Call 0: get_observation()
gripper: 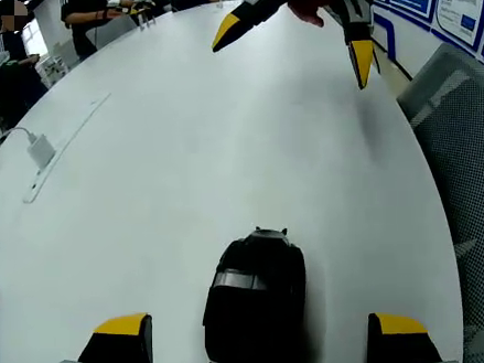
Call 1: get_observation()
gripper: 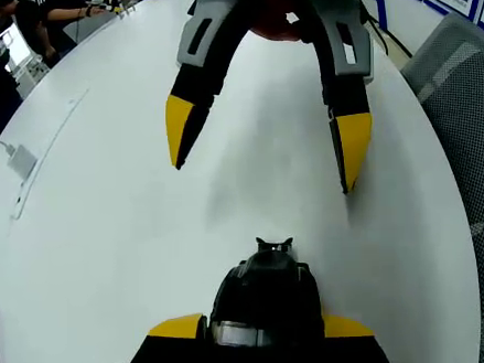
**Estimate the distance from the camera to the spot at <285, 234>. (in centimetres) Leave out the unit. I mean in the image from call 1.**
17.7

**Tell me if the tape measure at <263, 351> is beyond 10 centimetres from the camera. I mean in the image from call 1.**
No

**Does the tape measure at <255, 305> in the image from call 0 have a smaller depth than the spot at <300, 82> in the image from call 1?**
Yes

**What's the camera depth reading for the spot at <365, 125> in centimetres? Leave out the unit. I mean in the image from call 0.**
28.9

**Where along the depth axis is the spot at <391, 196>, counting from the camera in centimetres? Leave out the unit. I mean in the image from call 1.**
18.1

